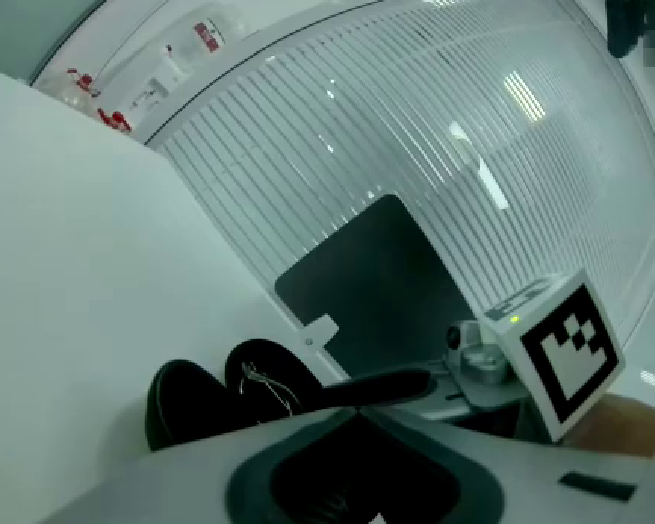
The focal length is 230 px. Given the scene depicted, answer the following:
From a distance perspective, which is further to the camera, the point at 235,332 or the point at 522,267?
the point at 522,267

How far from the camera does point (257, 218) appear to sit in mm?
350

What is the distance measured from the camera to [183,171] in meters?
0.353

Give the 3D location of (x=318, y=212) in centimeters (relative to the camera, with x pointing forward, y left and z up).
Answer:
(34.8, 1.4, 7.5)

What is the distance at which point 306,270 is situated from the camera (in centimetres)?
32.2

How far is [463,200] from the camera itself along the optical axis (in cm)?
34.7

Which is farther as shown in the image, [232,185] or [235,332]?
[232,185]

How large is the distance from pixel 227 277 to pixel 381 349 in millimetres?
235

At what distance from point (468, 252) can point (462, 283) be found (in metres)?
0.056

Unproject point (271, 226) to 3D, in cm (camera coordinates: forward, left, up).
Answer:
(35.0, 8.5, 5.5)

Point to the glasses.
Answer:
[268, 386]

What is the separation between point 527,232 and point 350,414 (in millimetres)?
468

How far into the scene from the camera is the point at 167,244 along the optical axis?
20.4 centimetres

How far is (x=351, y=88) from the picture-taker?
0.350 metres

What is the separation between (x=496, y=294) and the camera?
0.346m

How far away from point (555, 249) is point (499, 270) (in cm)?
16.5

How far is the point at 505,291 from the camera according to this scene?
0.346 m

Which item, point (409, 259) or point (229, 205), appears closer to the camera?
point (409, 259)
